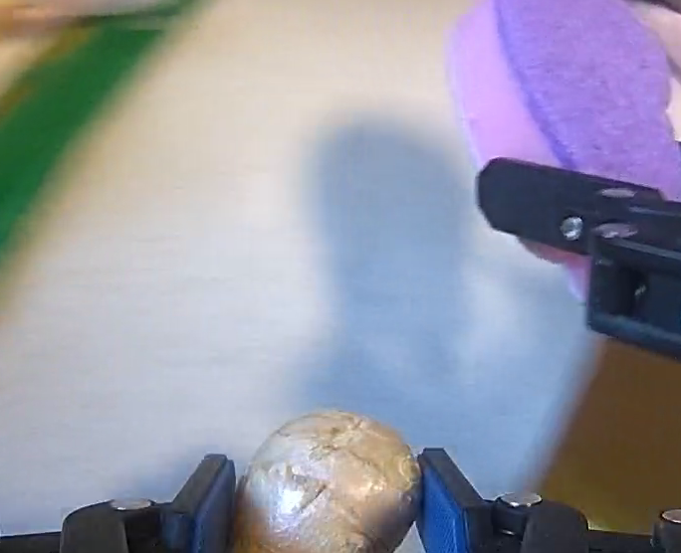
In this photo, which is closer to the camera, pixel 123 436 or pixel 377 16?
pixel 123 436

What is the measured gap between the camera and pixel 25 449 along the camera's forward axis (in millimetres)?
203

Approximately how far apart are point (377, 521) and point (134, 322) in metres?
0.14

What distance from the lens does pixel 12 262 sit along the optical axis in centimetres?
24.5

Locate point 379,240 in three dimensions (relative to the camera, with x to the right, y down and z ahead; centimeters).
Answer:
(1.5, -1.4, 29.1)

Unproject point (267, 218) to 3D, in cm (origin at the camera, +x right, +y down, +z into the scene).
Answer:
(-2.8, -2.2, 28.4)

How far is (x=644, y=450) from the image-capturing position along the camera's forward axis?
0.25 metres

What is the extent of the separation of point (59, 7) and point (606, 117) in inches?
9.52

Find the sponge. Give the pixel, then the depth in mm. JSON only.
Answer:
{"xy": [573, 70], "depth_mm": 172}

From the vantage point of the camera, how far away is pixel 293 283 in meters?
0.27

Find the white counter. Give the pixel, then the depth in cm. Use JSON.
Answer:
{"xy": [267, 80], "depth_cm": 34.4}

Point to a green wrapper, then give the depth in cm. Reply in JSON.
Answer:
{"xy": [16, 150], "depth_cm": 25.8}

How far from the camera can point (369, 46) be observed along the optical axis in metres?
0.38

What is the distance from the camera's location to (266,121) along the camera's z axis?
0.32 meters

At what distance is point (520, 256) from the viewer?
30.3 centimetres

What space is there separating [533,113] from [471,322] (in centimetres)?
12.4

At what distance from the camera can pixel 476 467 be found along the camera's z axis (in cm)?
23.3

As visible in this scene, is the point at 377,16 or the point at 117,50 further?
the point at 377,16

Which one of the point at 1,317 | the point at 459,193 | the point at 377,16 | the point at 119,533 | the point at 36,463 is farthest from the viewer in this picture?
the point at 377,16

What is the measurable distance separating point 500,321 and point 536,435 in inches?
1.91
